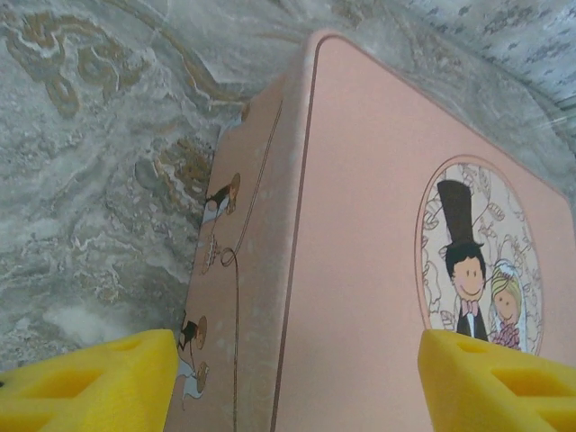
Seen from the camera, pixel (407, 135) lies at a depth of 15.1 centimetres.
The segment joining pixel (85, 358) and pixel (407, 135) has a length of 13.7 centimetres.
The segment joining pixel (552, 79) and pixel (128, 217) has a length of 63.2 centimetres.
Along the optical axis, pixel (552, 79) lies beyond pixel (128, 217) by 36.9 centimetres.
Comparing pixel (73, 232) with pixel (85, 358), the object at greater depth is pixel (73, 232).
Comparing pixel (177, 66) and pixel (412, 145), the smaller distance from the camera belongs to pixel (412, 145).
